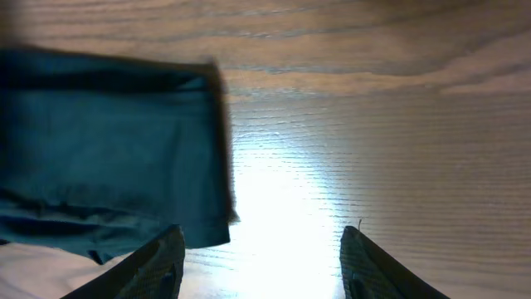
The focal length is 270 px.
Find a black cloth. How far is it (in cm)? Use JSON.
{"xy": [113, 174], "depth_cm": 25.6}
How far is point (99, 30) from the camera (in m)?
0.229
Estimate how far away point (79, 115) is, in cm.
24.6
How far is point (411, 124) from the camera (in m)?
0.201
